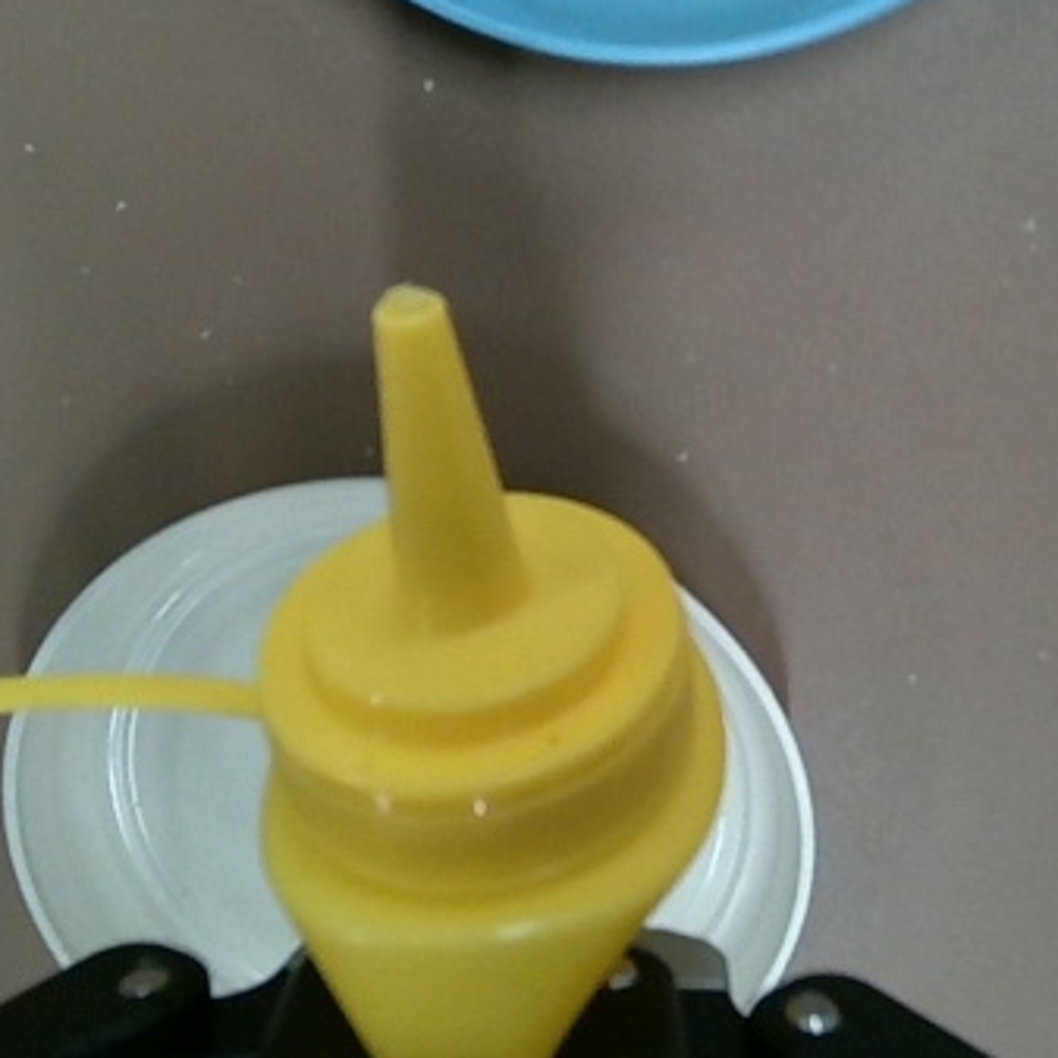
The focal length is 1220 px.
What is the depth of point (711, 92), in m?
0.266
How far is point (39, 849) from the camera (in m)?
0.307
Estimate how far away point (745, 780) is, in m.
0.301
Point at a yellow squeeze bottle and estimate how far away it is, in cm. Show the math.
Position in the image: (485, 685)
Opposite edges: (263, 684), (703, 832)
Size in pixels = sqrt((703 - 263)^2 + (832 - 684)^2) = 464 px
True size: about 4.2 cm
Depth = focal length * true size / size in pixels = 1220 * 4.2 / 464 = 11.0 cm
